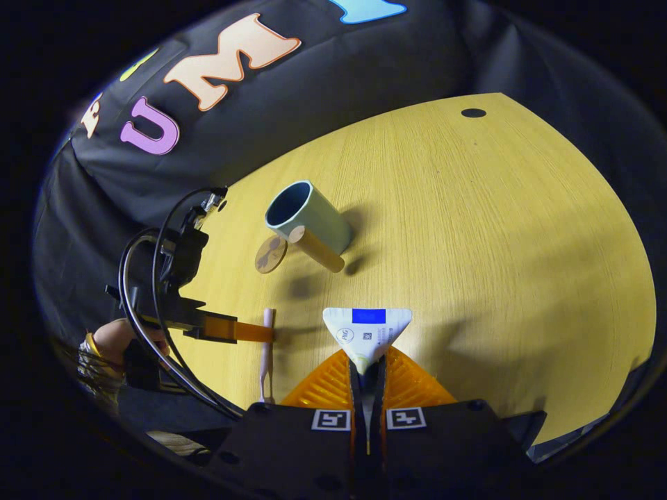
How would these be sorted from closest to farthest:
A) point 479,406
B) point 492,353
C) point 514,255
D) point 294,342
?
point 479,406 → point 492,353 → point 514,255 → point 294,342

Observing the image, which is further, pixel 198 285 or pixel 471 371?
pixel 198 285

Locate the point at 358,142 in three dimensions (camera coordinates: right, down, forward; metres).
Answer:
(0.047, -0.273, 0.447)

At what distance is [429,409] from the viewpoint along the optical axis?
58 millimetres

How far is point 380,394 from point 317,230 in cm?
20.5

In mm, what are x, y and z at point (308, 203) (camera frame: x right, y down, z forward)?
(-28, -57, 237)

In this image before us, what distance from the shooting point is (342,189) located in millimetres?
377

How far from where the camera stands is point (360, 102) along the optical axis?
461 mm

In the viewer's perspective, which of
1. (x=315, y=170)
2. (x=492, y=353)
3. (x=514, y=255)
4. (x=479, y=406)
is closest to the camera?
(x=479, y=406)

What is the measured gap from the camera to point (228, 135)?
1.822ft

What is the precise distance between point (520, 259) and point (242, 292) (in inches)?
17.08

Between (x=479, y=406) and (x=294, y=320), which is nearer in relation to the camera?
(x=479, y=406)

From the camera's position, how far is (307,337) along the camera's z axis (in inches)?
10.32

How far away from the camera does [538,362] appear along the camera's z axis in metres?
0.105

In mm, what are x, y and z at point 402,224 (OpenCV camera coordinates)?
(86, -37, 268)

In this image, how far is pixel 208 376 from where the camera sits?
0.346m

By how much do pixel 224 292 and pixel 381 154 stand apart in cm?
44.7

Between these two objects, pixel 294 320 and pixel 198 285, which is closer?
pixel 294 320

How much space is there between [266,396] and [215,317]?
0.515 feet

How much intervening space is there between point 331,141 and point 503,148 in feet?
1.371

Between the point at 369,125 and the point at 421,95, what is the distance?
0.578ft

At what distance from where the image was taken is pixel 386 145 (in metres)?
0.384

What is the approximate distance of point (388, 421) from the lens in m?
0.056
